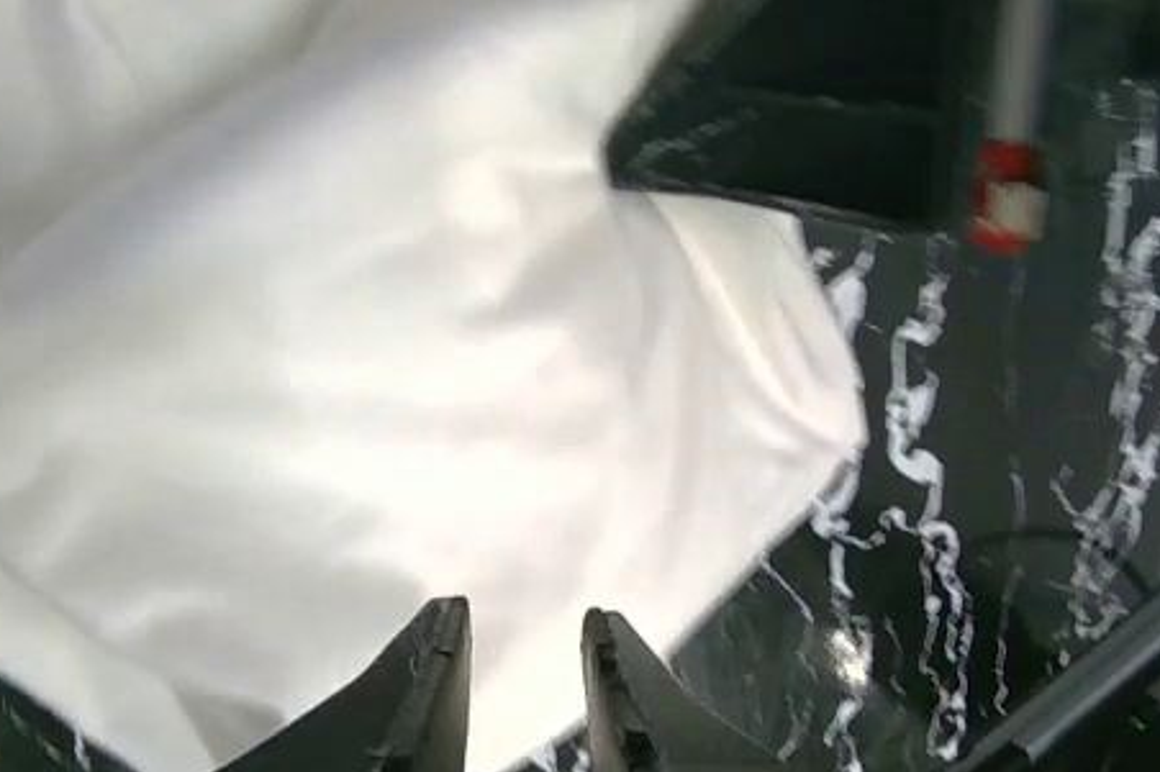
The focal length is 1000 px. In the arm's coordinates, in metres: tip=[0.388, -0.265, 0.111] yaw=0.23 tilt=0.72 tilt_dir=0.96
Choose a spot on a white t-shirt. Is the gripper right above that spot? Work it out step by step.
White t-shirt: pixel (281, 311)
Spot straight below the gripper: (337, 471)
Offset right in the image: about -0.009 m
Offset up in the image: about 0.034 m
Image right, in the arm's axes = (cos(yaw), sin(yaw)) = (cos(0.23), sin(0.23)) = (0.974, 0.228)
Image up, in the arm's axes = (-sin(yaw), cos(yaw)) = (-0.228, 0.974)
Move = offset right * image right + offset up * image up = -0.009 * (0.974, 0.228) + 0.034 * (-0.228, 0.974) = (-0.017, 0.031) m
New position = tip + move = (0.388, -0.265) + (-0.017, 0.031) = (0.371, -0.234) m
Distance to move = sqrt((-0.017)^2 + 0.031^2) = 0.035 m
Lined up (within 0.02 m)? 0.035 >= 0.02, so no
